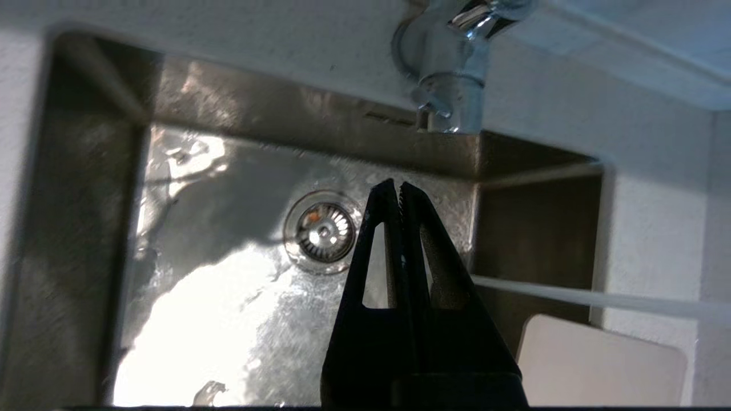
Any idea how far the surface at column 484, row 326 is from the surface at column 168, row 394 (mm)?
They're about 482 mm apart.
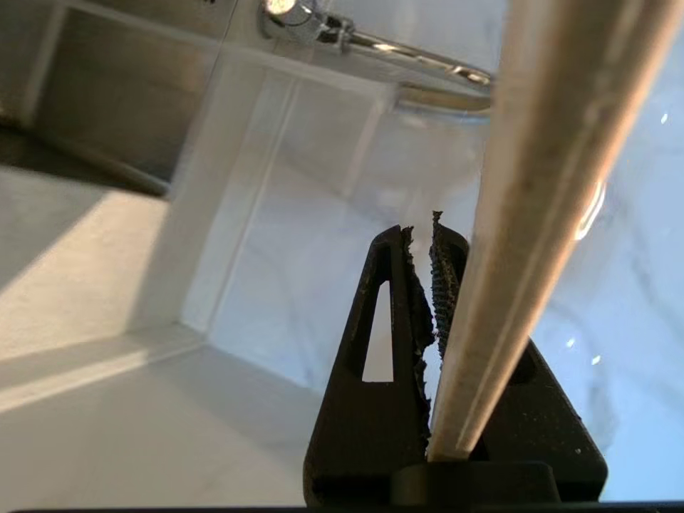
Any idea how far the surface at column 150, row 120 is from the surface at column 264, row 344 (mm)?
They're about 314 mm apart.
